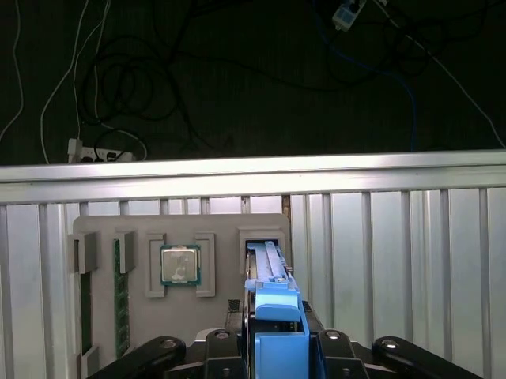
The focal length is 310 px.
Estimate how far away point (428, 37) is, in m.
1.134
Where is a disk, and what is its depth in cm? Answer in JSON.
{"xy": [275, 310], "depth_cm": 12.7}
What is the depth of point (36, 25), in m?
1.134
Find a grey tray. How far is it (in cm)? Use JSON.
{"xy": [222, 230], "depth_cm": 29.9}
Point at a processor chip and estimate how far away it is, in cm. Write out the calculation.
Position in the image: (179, 264)
Edges: (160, 264), (200, 264)
Apparent size = 200 - 160 = 40 px
Real size ≈ 3.7 cm
Depth = focal length × real size / apparent size = 310 × 3.7 / 40 = 28.7 cm
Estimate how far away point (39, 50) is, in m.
1.135
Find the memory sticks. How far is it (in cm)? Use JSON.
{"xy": [120, 295], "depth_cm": 28.1}
